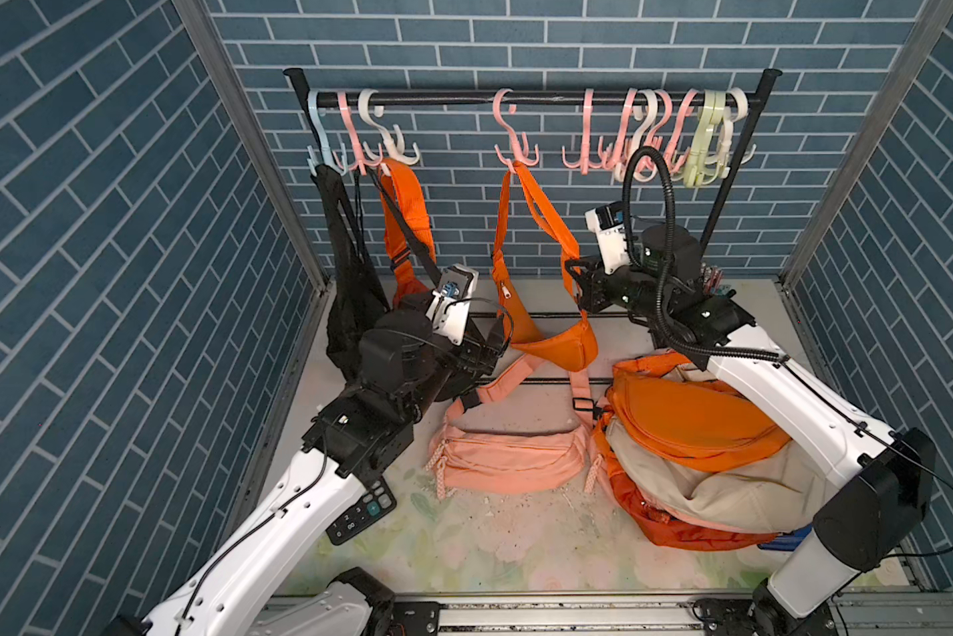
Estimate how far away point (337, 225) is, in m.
0.735
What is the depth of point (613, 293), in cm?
67.5
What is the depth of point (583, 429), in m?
0.919
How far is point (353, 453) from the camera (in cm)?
46.7
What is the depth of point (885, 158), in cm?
94.3
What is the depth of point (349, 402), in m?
0.512
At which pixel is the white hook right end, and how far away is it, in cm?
(736, 103), 65.6 cm
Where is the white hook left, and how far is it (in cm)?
(389, 149), 72.6 cm
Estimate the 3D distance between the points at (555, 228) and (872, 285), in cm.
68.4
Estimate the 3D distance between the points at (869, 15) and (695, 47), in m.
0.285
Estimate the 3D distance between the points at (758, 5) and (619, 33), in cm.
22.5
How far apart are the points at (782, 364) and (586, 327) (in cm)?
35.0
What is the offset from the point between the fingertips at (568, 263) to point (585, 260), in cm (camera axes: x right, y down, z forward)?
2.2, 0.3, -5.5
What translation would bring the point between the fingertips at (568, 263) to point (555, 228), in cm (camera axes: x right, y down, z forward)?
-2.1, -4.8, -3.3
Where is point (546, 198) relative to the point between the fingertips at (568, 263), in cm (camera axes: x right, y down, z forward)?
-3.5, -9.2, -3.5
